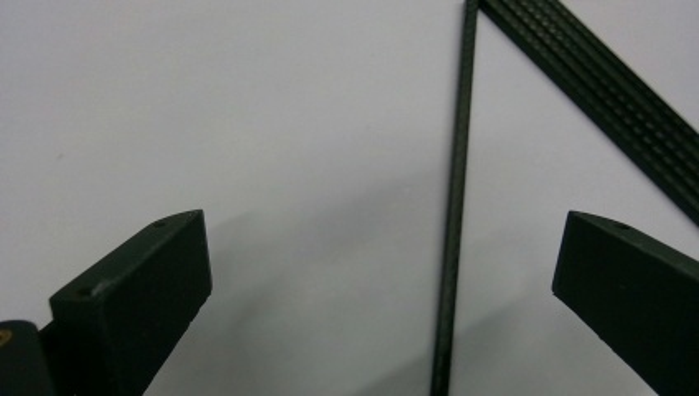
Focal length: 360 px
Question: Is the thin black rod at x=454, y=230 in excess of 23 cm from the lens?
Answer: no

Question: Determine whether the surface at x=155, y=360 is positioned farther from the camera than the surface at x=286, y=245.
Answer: no

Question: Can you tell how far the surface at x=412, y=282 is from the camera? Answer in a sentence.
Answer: It's roughly 11.3 cm from the lens.

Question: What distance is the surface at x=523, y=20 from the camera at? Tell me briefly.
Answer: Maybe 15.9 cm.

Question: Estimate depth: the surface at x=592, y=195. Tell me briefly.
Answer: Roughly 12.8 cm from the viewpoint.

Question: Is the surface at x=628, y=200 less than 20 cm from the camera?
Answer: yes

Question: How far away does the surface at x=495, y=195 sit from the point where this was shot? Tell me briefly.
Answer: Approximately 12.7 cm.

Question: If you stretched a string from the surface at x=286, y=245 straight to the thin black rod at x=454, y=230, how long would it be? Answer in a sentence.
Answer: My estimate is 5.6 cm.

